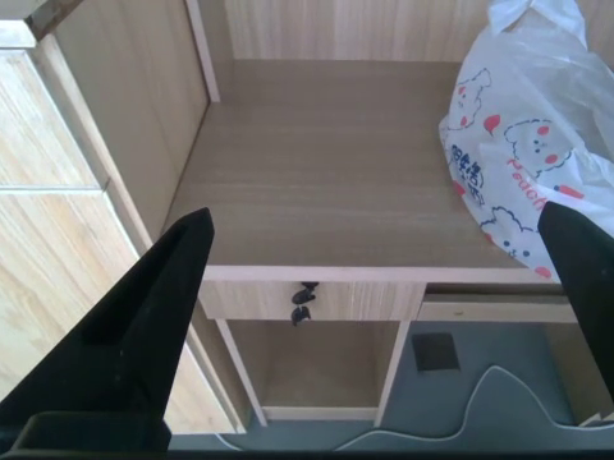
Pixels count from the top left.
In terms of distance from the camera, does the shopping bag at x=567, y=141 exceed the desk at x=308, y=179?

no

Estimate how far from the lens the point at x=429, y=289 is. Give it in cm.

51 centimetres

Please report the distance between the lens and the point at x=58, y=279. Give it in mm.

508 millimetres

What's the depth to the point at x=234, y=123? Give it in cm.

62 centimetres

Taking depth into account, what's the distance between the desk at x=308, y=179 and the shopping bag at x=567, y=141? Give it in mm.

293 millimetres

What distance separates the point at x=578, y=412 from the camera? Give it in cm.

93 centimetres

